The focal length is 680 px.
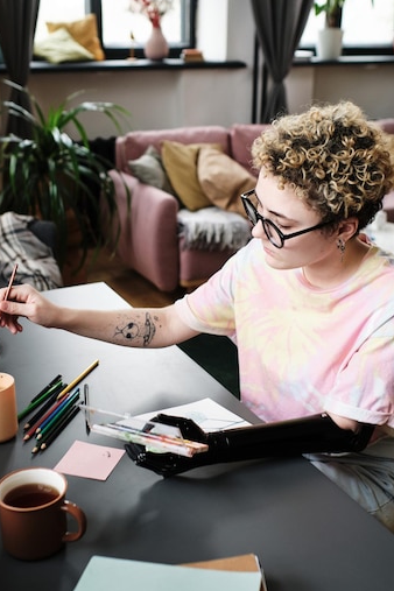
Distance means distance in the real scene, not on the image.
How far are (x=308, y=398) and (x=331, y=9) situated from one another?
427cm

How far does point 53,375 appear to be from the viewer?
4.19 ft

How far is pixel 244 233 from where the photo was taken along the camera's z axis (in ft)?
11.6

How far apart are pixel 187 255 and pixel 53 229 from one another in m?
0.90

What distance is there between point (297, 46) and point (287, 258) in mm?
3818

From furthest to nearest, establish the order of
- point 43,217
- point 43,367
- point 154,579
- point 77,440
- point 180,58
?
point 180,58, point 43,217, point 43,367, point 77,440, point 154,579

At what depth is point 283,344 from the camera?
1260 mm

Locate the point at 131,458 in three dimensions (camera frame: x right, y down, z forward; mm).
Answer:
(-100, 248, 1025)

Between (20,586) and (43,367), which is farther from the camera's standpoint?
(43,367)

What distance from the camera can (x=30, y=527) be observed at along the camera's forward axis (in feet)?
2.60

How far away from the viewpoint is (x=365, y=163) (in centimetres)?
112

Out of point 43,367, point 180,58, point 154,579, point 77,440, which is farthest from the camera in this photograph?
point 180,58

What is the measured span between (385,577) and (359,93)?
16.3ft

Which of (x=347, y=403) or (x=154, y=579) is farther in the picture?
(x=347, y=403)

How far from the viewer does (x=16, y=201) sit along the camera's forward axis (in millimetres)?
3205

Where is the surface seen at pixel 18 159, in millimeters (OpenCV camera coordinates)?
(-835, -636, 3168)

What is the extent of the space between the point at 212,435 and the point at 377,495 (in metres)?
0.36

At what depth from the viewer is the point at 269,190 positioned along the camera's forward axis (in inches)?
45.5

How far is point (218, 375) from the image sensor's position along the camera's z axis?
2.81 m

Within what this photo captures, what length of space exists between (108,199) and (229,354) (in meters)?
1.02

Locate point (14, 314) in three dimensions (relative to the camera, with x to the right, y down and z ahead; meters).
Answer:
(-0.34, 0.03, 1.24)

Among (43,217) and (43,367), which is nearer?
(43,367)

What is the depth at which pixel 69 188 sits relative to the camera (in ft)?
13.4
